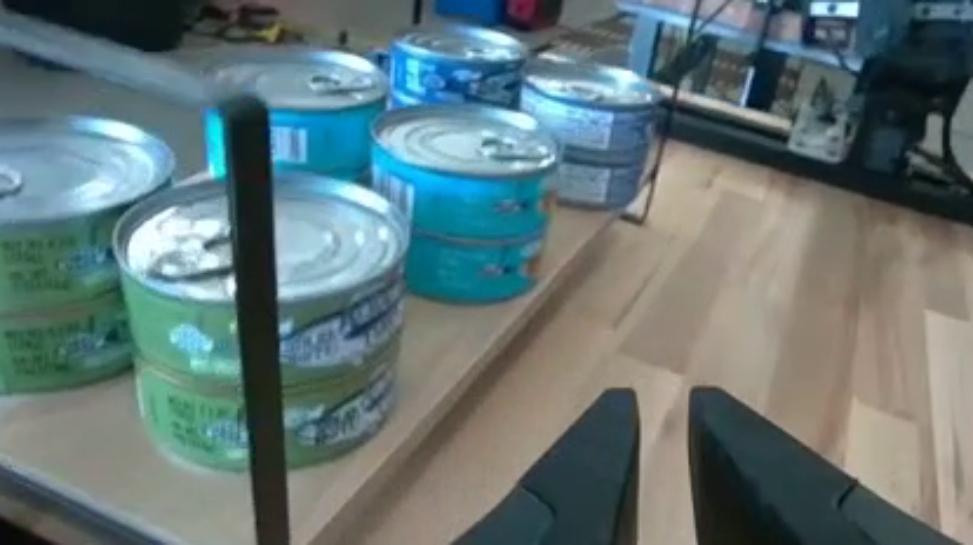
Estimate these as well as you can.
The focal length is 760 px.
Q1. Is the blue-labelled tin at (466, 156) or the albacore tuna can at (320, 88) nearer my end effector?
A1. The blue-labelled tin.

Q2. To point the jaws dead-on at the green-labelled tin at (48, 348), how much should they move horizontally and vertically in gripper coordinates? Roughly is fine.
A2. 19 cm to the left; 4 cm down.

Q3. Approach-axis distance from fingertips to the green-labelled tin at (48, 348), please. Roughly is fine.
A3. 12 cm.

